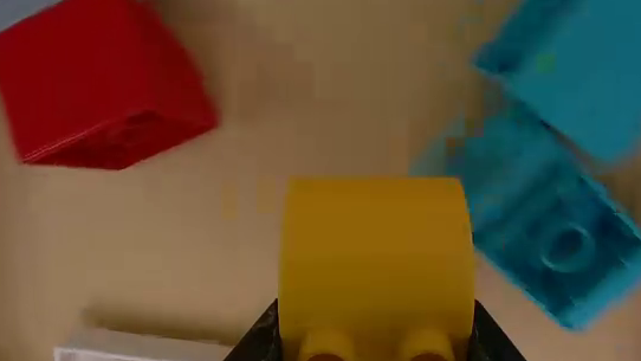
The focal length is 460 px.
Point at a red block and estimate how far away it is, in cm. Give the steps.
Location: (103, 91)
Endpoints: (10, 120), (180, 45)
Size in the image = sqrt((180 - 10)**2 + (120 - 45)**2) = 186 px
Physical size ~ 4.0 cm
Depth = focal length * physical size / size in the image = 460 * 4.0 / 186 = 9.9 cm
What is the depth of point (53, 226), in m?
0.131
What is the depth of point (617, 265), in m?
0.120
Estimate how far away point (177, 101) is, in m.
0.104
